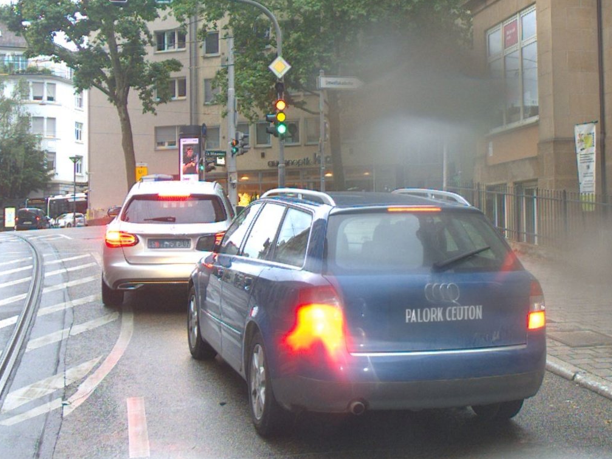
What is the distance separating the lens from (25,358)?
340 inches

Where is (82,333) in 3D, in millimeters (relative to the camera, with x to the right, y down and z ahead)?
(-2270, 1005, 10151)

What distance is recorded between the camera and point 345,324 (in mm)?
5353

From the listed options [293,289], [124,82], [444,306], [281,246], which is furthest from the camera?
[124,82]

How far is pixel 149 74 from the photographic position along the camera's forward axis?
53.3 m

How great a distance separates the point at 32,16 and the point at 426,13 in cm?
2015

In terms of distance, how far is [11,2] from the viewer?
5323 cm

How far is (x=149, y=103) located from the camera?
173 feet

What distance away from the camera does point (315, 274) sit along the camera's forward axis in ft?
18.5

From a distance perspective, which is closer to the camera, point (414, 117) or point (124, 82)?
point (124, 82)

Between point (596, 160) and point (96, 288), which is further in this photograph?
point (596, 160)

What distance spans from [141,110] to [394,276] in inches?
2387

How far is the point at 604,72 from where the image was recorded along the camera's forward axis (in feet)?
58.6

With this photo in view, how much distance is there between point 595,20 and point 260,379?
540 inches

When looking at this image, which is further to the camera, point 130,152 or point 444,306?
point 130,152

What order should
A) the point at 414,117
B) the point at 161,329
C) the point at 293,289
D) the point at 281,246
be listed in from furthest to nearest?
the point at 414,117, the point at 161,329, the point at 281,246, the point at 293,289

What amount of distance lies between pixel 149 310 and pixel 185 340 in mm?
2361

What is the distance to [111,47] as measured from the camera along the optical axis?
5284 cm

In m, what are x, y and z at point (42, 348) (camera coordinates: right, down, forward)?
(-2.41, 1.03, 9.14)

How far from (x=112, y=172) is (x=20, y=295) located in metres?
53.1

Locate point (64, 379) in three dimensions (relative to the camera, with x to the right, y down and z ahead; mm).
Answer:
(-1880, 1105, 7760)

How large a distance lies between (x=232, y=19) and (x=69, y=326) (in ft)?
150

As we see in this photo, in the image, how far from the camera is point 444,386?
5402 millimetres
